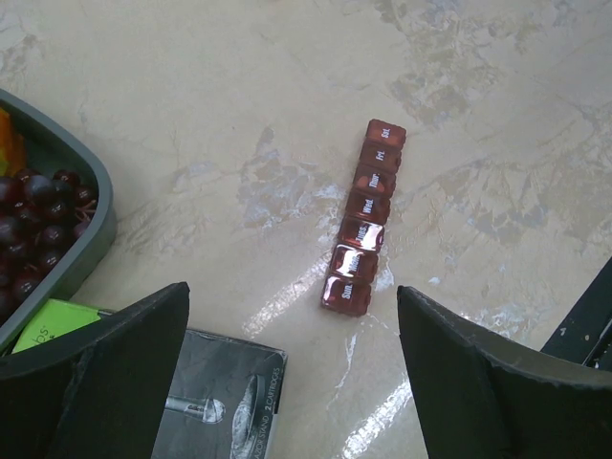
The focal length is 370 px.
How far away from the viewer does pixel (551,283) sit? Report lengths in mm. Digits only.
358
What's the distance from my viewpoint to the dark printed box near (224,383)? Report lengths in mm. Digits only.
252
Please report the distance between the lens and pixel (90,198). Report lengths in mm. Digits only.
314
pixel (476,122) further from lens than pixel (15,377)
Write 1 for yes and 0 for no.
1
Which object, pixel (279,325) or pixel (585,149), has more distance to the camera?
pixel (585,149)
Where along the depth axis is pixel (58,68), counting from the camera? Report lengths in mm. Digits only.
402
